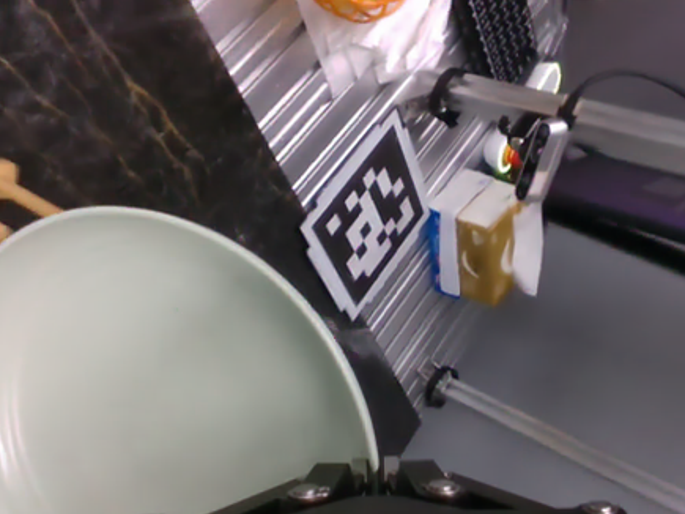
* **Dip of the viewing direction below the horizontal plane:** 35°
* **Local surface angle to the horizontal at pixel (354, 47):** 10°
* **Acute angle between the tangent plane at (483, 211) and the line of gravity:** 2°
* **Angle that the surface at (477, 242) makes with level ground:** 83°
